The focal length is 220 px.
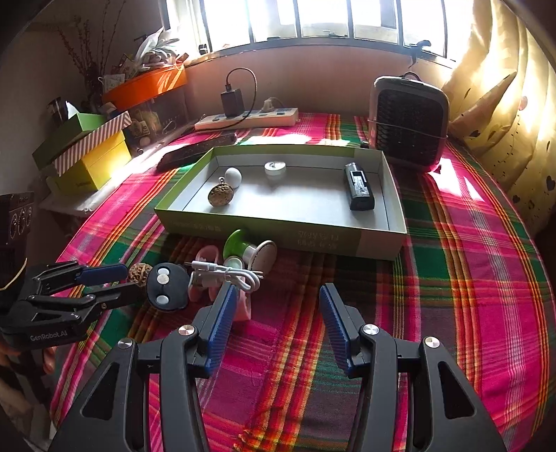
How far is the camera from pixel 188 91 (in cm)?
58.2

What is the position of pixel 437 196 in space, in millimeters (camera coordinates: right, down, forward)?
(207, -40, 225)

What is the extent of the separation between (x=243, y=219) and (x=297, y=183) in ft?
0.368

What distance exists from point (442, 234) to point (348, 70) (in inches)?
19.27

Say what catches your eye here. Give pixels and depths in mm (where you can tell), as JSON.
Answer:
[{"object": "charger", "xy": [232, 102], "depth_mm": 446}, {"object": "shallow green box", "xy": [278, 227], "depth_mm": 173}, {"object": "white USB cable", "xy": [229, 276]}, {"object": "brown wrinkled walnut", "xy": [140, 274], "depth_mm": 159}, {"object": "small dark heater", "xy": [409, 125], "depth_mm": 226}]

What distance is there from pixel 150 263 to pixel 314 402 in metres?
0.200

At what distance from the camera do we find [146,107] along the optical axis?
18.10 inches

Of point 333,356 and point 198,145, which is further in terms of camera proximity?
point 198,145

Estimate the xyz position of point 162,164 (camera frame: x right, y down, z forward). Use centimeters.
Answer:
(-21.5, -11.8, 35.3)

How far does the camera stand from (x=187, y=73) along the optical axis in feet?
1.757

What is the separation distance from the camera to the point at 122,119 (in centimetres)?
36.3

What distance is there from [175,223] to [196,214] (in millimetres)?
38

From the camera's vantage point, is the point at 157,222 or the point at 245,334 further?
the point at 157,222

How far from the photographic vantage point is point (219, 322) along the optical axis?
0.083 meters

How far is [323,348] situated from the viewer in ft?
0.418

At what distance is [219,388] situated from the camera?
0.365 ft

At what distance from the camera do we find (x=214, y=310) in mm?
90

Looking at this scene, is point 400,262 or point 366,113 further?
point 366,113
